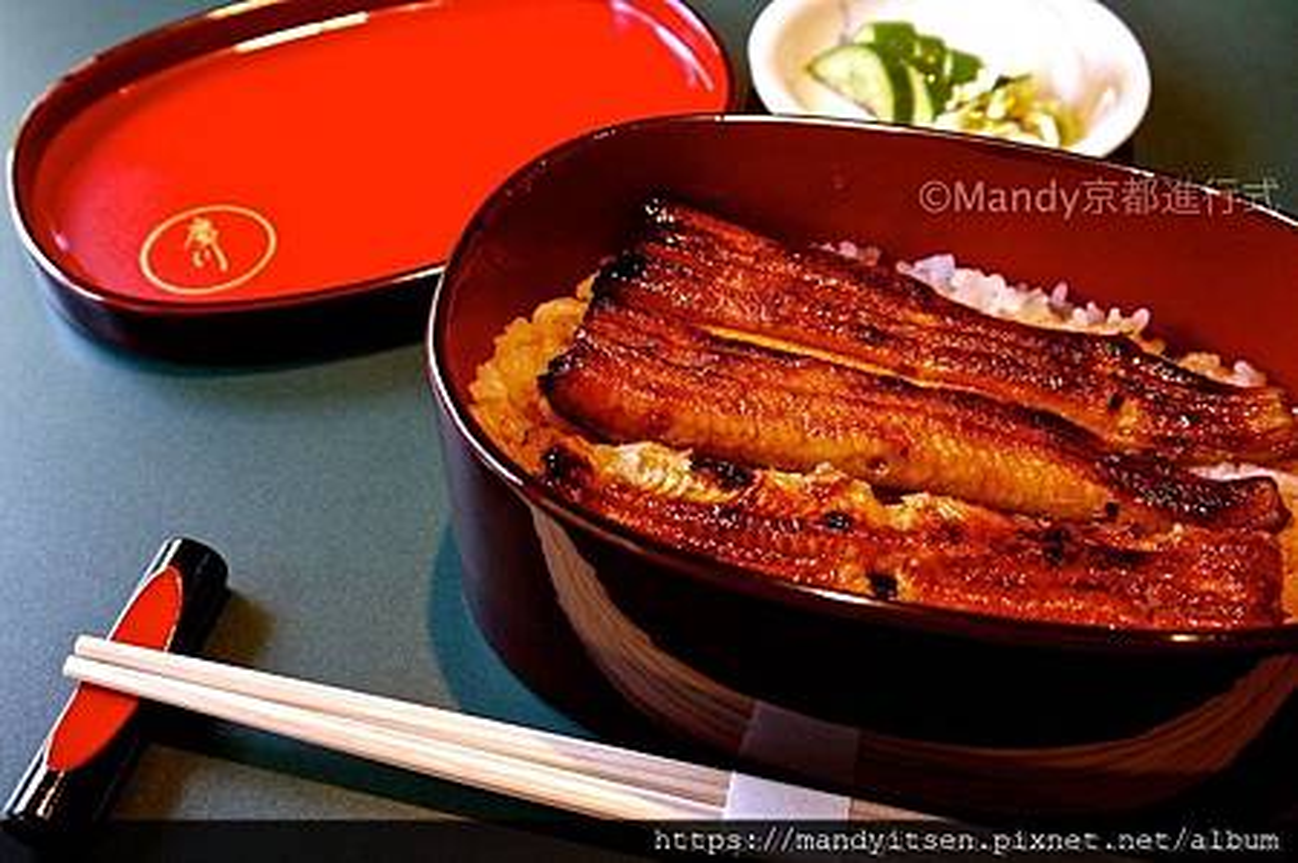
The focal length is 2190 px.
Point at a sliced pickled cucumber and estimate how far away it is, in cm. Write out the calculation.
Location: (863, 79)
Opposite edges: (820, 56), (910, 111)
Size in pixels = √((910 - 820)² + (111 - 56)²) = 105 px
Actual size ≈ 2.5 cm
Distance from the camera = focal length × actual size / size in pixels = 2190 × 2.5 / 105 = 52.1 cm
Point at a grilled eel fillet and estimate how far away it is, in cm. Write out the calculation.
Location: (869, 425)
Opposite edges: (552, 362), (1285, 518)
Size in pixels = √((1285 - 552)² + (518 - 362)²) = 749 px
Actual size ≈ 14.0 cm
Distance from the camera = focal length × actual size / size in pixels = 2190 × 14.0 / 749 = 40.9 cm
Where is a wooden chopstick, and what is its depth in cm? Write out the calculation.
Location: (416, 743)
Opposite edges: (70, 662), (722, 806)
Size in pixels = √((722 - 70)² + (806 - 662)²) = 668 px
Actual size ≈ 11.7 cm
Distance from the camera = focal length × actual size / size in pixels = 2190 × 11.7 / 668 = 38.4 cm
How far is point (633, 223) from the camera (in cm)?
45.4
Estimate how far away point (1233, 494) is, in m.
0.396
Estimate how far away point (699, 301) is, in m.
0.436
